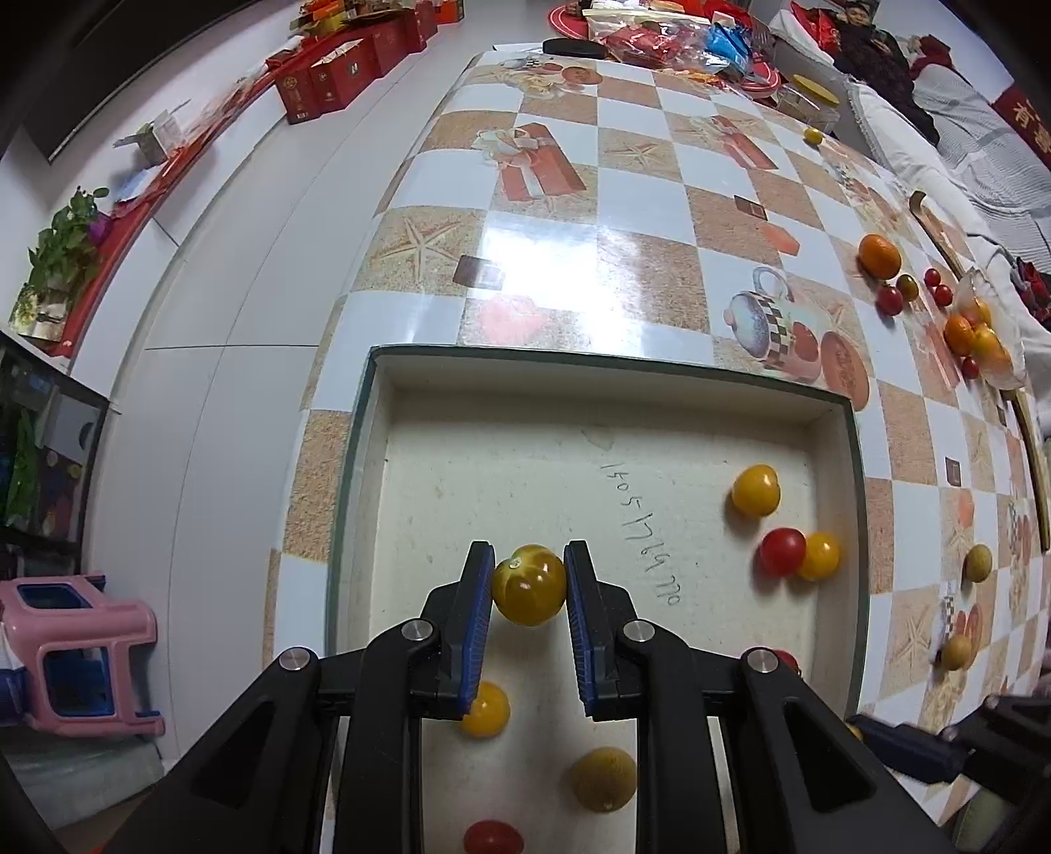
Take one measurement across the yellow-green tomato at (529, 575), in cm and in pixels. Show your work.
Physical span ~ 2.5 cm
Endpoints: (529, 544), (529, 627)
Span in the image = 627 - 544 = 83 px
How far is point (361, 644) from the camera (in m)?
0.133
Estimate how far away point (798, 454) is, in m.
0.168
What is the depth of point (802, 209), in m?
0.228
